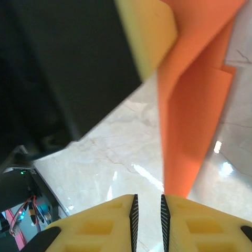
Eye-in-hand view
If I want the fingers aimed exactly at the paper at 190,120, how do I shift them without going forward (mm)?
22 millimeters right, then 27 millimeters up
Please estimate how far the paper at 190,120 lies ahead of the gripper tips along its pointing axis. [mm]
32 millimeters
